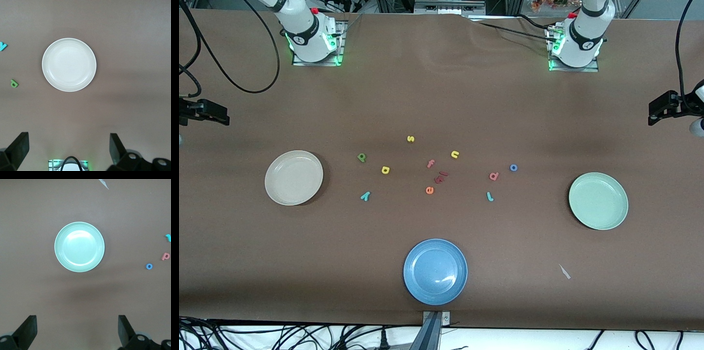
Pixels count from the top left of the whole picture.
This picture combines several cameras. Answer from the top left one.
To get my fingers lined up with the beige plate at (x=68, y=64), which way and how far do I move sideways?

Left by 26 millimetres

How far forward must the end effector still travel before its fingertips come level with the beige plate at (x=68, y=64)?

Approximately 373 millimetres

Up-down offset from the TCP line to the beige plate at (x=68, y=64), per the wrist camera?

Up by 100 millimetres

